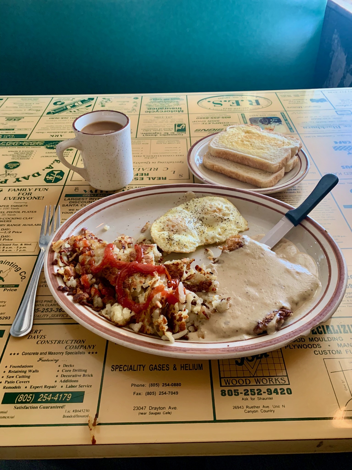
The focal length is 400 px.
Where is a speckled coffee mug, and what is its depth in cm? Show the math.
Pixel: (102, 151)
Opposite edges: (88, 113), (115, 190)
Span in the image = sqrt((115 - 88)^2 + (190 - 113)^2) = 82 px
Real span ≈ 10.2 cm
Distance = focal length * real span / span in the image = 400 * 10.2 / 82 = 49.8 cm
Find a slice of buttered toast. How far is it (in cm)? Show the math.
Pixel: (254, 146)
Opposite edges: (209, 142), (296, 152)
Span in the image = sqrt((296 - 209)^2 + (152 - 142)^2) = 88 px
Real span ≈ 12.5 cm
Distance = focal length * real span / span in the image = 400 * 12.5 / 88 = 56.8 cm
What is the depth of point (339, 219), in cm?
48.7
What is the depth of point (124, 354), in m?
0.360
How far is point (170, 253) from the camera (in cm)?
44.8
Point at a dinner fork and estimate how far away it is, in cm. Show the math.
Pixel: (31, 288)
Opposite edges: (17, 337), (55, 205)
Span in the image = sqrt((55 - 17)^2 + (337 - 205)^2) = 137 px
Real span ≈ 13.4 cm
Distance = focal length * real span / span in the image = 400 * 13.4 / 137 = 39.1 cm
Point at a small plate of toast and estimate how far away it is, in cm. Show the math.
Pixel: (249, 160)
Opposite edges: (187, 156), (308, 163)
Span in the image = sqrt((308 - 187)^2 + (163 - 156)^2) = 121 px
Real span ≈ 16.9 cm
Distance = focal length * real span / span in the image = 400 * 16.9 / 121 = 55.9 cm
